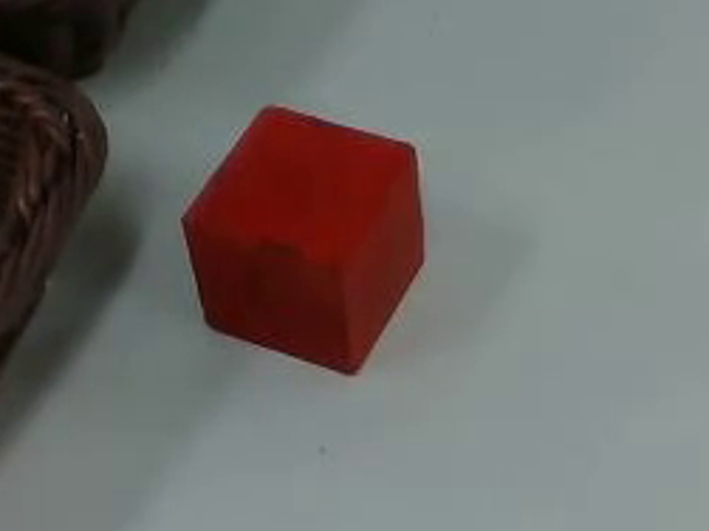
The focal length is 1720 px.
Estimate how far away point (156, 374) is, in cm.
49.3
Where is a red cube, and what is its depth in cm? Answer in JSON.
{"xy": [306, 221], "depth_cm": 46.2}
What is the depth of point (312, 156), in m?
0.477
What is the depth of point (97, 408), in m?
0.486
